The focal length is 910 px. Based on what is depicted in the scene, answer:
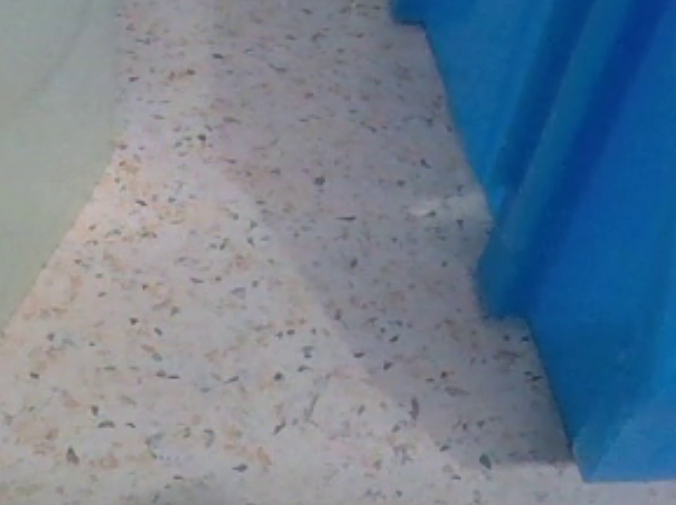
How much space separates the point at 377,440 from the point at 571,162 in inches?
2.83

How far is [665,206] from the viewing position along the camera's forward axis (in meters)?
0.15

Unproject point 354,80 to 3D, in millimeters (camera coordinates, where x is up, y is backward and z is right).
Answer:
(55, -300, 5)

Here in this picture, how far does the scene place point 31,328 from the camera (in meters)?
0.21

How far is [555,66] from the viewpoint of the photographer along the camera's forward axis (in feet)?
0.66

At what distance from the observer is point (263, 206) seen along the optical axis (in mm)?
250

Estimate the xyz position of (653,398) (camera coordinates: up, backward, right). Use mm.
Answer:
(-24, -153, 52)

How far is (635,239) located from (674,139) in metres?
0.02

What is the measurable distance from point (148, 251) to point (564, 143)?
0.348 ft

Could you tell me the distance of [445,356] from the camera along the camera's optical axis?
0.728 feet

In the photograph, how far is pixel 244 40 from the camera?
0.31 meters

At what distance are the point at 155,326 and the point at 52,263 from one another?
1.28 inches

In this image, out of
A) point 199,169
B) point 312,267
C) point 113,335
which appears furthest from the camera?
point 199,169

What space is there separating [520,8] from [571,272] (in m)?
0.07

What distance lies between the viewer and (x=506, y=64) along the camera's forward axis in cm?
24.2

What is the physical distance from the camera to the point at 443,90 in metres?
0.30

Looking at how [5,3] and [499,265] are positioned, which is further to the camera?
[499,265]

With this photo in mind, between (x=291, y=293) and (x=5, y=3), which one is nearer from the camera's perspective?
(x=5, y=3)

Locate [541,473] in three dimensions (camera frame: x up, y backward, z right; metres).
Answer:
(-0.049, -0.202, 0.045)

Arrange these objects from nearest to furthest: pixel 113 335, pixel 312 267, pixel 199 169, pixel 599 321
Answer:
pixel 599 321 < pixel 113 335 < pixel 312 267 < pixel 199 169

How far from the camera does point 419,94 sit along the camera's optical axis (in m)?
0.30

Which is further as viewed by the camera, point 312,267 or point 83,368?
point 312,267
